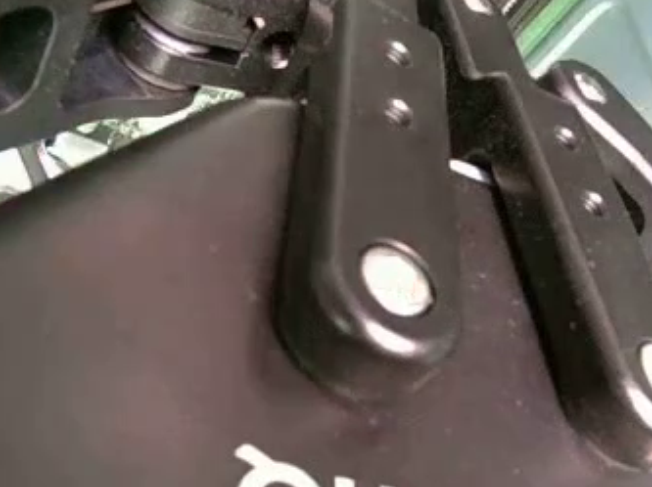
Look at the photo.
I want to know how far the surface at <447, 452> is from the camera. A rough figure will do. ~7 cm
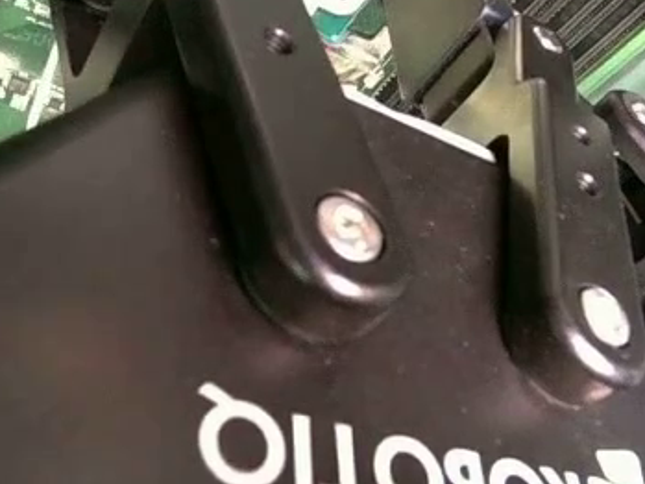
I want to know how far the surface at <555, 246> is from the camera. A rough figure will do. ~9 cm
